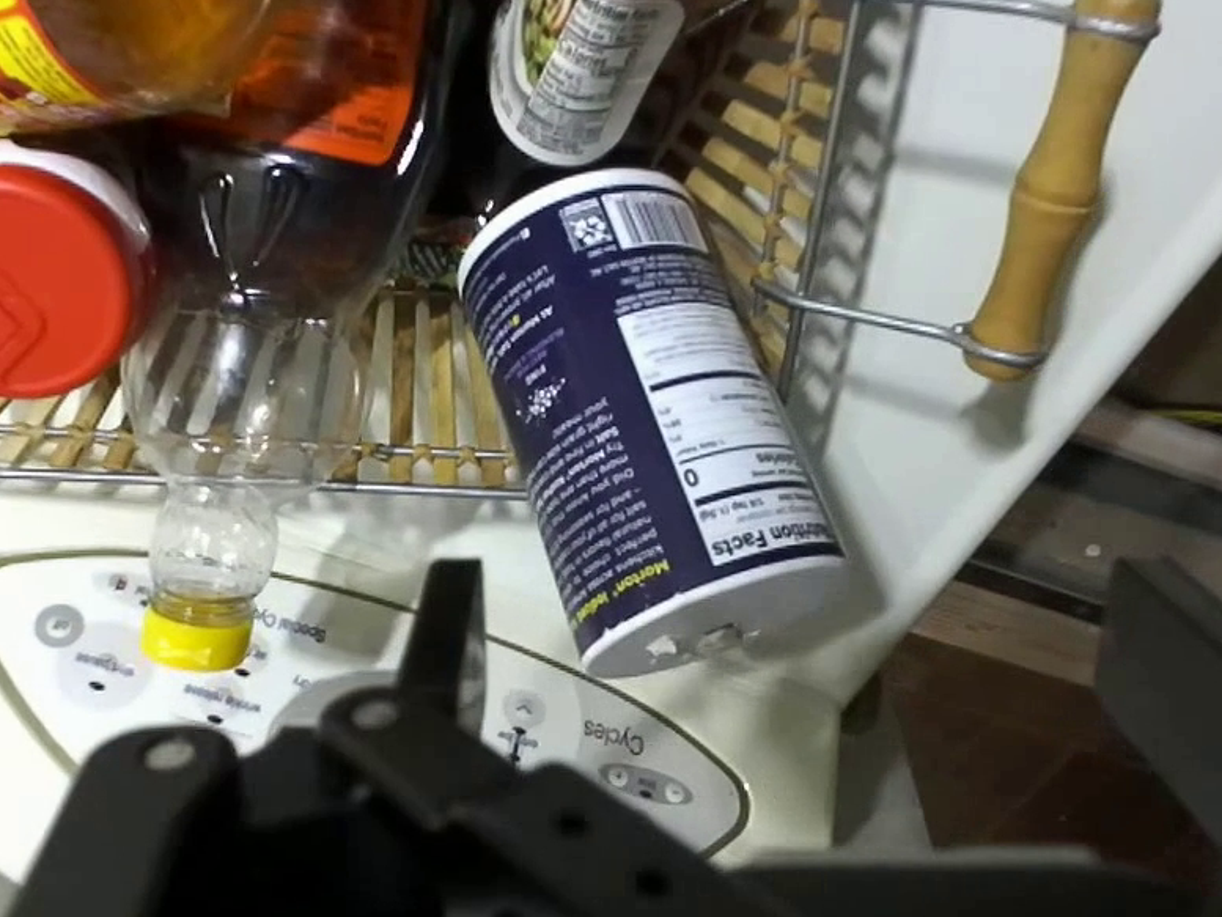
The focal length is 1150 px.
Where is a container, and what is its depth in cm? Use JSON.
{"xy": [694, 556], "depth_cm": 30.6}
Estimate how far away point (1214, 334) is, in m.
1.572
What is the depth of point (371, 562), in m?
0.536
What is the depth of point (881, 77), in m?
0.422
